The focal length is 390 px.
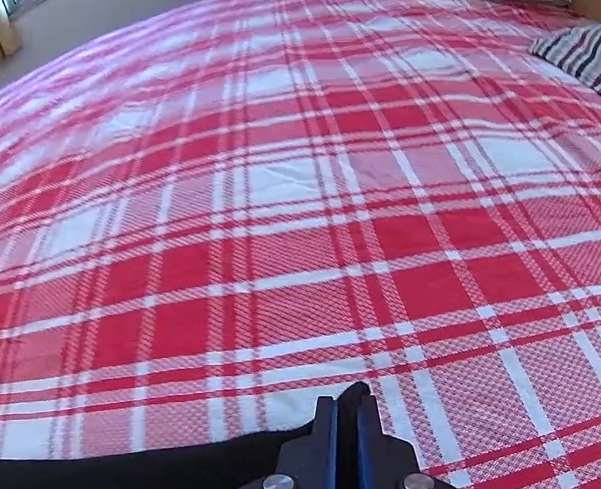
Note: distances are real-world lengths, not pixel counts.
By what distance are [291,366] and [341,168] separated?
139 mm

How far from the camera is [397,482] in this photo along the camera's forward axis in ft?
0.23

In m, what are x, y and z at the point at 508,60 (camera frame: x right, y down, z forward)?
(0.223, -0.218, 0.352)

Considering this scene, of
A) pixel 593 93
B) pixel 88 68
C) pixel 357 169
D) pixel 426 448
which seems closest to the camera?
pixel 426 448

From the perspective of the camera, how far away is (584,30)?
1.061 feet

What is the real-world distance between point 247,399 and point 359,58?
1.174ft

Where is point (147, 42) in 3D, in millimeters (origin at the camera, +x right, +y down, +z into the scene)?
(-320, -426, 674)

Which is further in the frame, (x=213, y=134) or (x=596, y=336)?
(x=213, y=134)

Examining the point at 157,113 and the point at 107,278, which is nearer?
the point at 107,278

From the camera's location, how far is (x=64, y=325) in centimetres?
19.6

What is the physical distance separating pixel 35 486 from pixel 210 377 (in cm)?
11.4

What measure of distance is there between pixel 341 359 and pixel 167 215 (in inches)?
6.04

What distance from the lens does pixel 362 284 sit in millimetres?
182

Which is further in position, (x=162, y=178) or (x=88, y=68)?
(x=88, y=68)

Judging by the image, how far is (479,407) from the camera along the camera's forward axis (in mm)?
126

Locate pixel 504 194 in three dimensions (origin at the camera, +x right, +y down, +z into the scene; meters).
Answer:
(0.123, -0.034, 0.211)

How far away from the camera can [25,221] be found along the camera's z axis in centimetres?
28.7

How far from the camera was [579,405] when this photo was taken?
0.11 meters

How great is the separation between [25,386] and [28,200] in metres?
0.22

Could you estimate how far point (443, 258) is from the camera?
18.5 cm

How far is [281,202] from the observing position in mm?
233

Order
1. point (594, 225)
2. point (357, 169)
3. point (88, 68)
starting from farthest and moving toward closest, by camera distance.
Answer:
point (88, 68), point (357, 169), point (594, 225)

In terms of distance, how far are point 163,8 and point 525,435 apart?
214.1 cm
